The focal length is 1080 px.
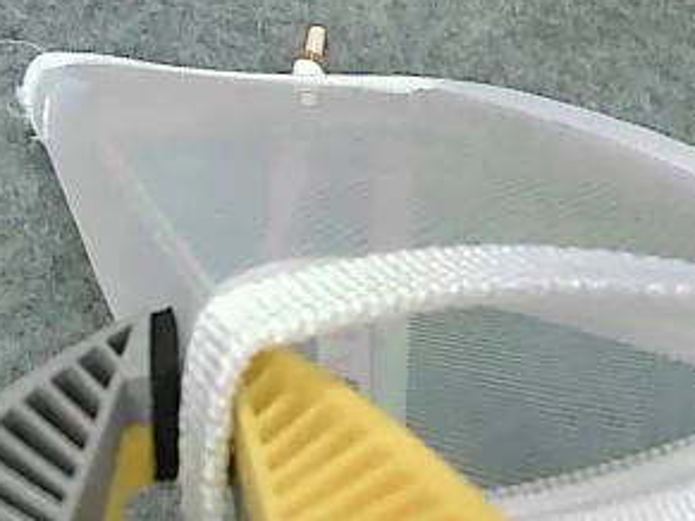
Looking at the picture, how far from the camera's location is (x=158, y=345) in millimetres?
131

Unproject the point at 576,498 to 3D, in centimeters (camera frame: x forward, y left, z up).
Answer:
(14.3, -2.8, -2.9)

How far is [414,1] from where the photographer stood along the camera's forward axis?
0.33 m

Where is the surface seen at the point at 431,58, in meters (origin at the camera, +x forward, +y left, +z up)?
(0.332, -0.026, 0.061)

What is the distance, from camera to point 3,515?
9.6cm

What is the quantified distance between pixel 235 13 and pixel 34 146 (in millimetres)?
72

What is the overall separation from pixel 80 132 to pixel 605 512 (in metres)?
0.16

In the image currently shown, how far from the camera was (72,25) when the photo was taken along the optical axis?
0.29m

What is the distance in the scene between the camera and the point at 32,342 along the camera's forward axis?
0.889 feet

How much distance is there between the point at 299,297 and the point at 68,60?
0.18 metres

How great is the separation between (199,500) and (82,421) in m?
0.02

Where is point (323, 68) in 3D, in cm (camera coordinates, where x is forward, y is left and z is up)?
(31.6, 0.7, 5.6)

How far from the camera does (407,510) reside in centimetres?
10.2

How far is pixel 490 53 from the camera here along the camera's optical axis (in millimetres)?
340

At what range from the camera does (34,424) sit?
0.11 m

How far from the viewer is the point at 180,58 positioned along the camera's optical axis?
299 millimetres

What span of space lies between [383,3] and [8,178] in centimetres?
12.6
